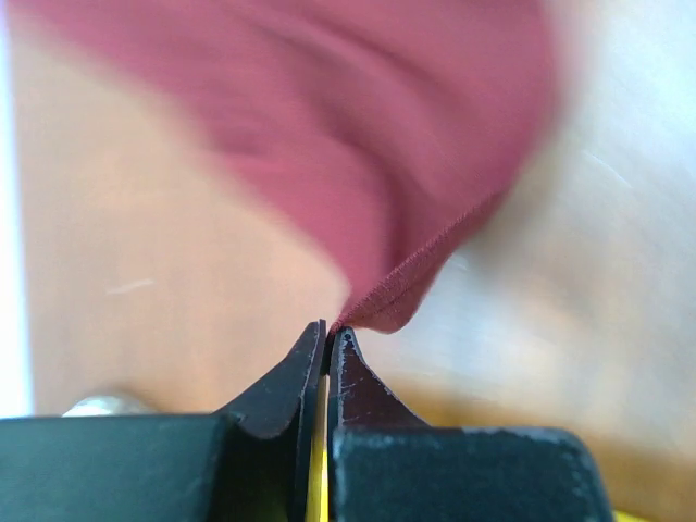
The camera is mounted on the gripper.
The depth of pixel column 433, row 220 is 0.234m.
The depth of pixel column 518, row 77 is 0.196m.
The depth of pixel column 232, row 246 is 0.291m.
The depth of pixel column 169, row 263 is 0.322m.
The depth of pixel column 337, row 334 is 0.130m.
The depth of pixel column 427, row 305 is 0.237m.
